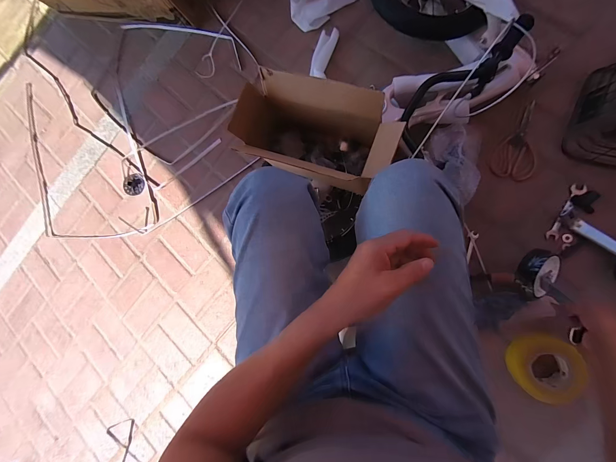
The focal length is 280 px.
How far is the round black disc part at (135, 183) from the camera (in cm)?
99.3
